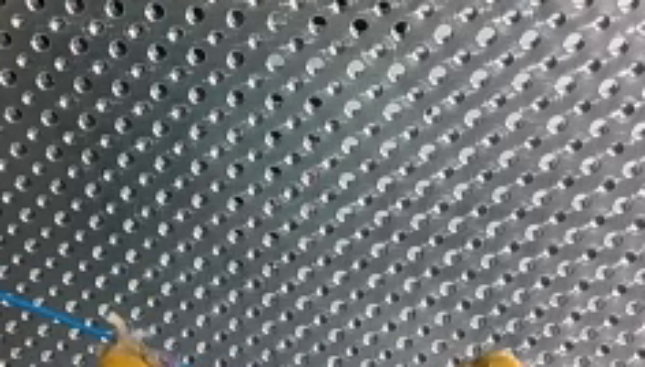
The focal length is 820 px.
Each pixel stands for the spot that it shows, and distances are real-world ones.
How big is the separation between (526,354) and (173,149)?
22.4 cm

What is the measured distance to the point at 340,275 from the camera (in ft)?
1.475

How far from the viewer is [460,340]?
0.458m

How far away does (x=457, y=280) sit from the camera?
0.443 m

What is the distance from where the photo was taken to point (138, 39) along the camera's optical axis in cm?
41.0

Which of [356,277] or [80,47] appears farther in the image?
[356,277]

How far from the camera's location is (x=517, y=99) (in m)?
0.401

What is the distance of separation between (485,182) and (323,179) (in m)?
0.082

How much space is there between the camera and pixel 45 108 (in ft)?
1.410

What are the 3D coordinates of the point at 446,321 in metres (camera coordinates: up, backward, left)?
(-0.077, -0.454, -0.069)

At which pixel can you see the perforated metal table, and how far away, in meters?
(539, 108), 0.403 meters

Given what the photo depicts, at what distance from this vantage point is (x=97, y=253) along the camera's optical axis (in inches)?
18.18

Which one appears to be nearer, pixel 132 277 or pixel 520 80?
pixel 520 80

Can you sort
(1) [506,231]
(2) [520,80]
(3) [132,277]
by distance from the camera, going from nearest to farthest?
(2) [520,80] → (1) [506,231] → (3) [132,277]

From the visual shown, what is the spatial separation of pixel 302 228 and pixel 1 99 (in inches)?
6.71

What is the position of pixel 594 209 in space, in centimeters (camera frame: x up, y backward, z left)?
(-1.3, -41.8, -13.6)

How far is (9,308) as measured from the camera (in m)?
0.484

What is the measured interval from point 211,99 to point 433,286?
0.506ft
